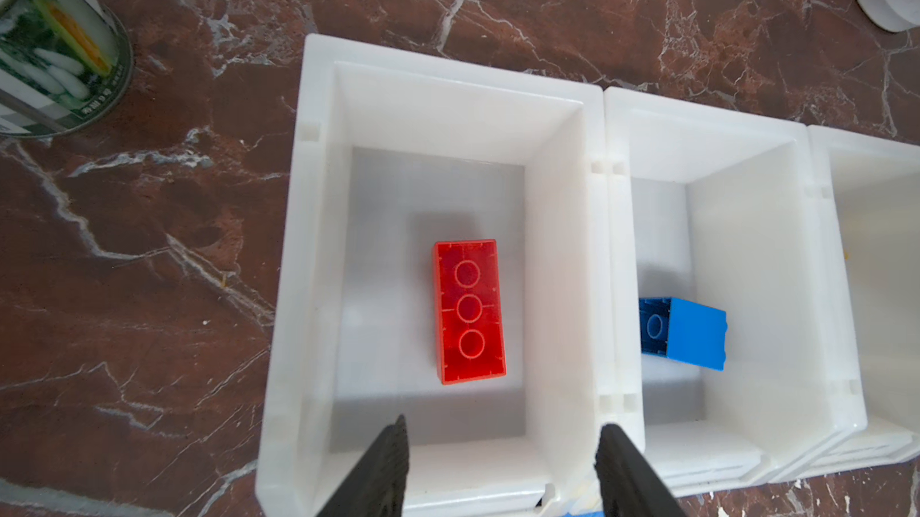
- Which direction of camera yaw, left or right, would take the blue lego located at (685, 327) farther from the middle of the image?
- Left.
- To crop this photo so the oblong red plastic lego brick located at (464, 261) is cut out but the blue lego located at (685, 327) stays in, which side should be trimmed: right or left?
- Left.
